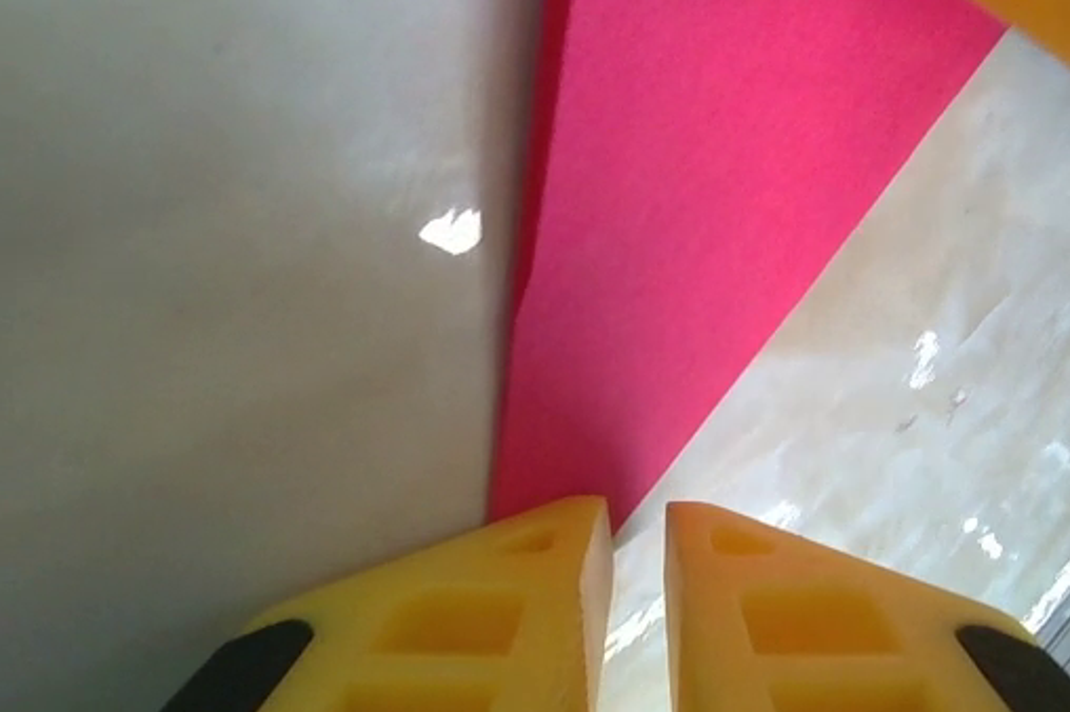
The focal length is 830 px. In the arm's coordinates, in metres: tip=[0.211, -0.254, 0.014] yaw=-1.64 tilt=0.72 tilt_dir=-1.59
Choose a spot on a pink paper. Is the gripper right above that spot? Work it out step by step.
Pink paper: at (750, 55)
Spot straight below the gripper: (619, 526)
Error right in the image ≈ 0.015 m
Error up in the image ≈ 0.052 m
Image right, in the arm's axes = (cos(yaw), sin(yaw)) = (cos(-1.64), sin(-1.64)) = (-0.069, -0.998)
Image up, in the arm's axes = (-sin(yaw), cos(yaw)) = (0.998, -0.069)
Move = error right · image right + error up · image up = 0.015 · (-0.069, -0.998) + 0.052 · (0.998, -0.069) = (0.051, -0.019) m
Goal = tip + move = (0.211, -0.254) + (0.051, -0.019) = (0.262, -0.273) m
Distance to move = √(0.051² + (-0.019)²) = 0.054 m
Lined up (within 0.02 m)? 0.054 ≥ 0.02, so no
